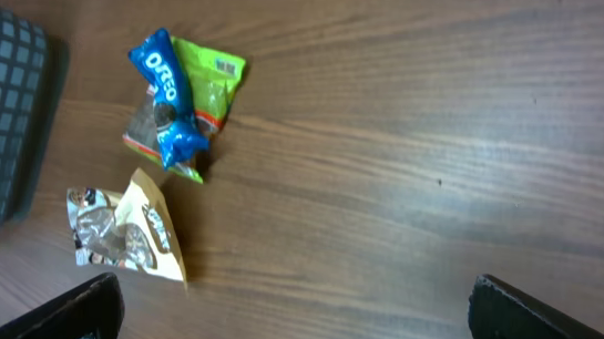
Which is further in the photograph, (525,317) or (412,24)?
(412,24)

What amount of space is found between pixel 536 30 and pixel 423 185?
0.166 metres

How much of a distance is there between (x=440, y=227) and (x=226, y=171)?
0.251 m

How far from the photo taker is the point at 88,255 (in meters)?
0.489

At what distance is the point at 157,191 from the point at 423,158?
305 millimetres

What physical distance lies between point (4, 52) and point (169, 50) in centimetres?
29.5

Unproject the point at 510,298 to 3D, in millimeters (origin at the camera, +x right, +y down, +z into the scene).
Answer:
(45, 28, 79)

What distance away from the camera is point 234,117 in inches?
17.48

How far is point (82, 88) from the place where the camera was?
58.1cm

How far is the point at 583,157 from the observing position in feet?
0.958

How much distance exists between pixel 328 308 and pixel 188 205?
0.718ft

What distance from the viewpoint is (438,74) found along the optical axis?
1.130ft

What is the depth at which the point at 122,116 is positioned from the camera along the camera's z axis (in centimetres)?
53.3

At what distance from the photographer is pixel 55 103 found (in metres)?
0.608

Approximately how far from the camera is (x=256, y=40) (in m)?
0.438

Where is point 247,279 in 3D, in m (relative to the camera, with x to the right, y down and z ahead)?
(-0.063, 0.128, 0.419)

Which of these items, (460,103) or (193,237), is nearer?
(460,103)

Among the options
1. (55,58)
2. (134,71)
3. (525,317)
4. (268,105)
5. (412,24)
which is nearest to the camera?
(525,317)

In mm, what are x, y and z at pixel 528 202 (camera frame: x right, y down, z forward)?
(191, 27, 306)

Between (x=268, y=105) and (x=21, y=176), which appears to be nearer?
(x=268, y=105)

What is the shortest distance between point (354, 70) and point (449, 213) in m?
0.173

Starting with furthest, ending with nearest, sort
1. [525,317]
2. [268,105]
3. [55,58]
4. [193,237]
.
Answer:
[55,58], [193,237], [268,105], [525,317]

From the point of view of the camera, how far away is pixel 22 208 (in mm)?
624
